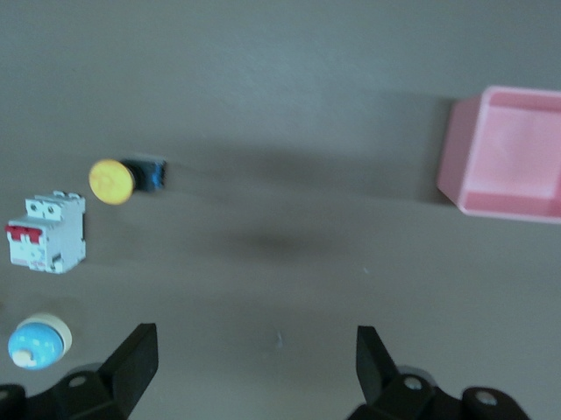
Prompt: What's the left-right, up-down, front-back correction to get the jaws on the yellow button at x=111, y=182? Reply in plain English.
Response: To get to the yellow button at x=111, y=182: 137 millimetres left, 69 millimetres up and 140 millimetres forward.

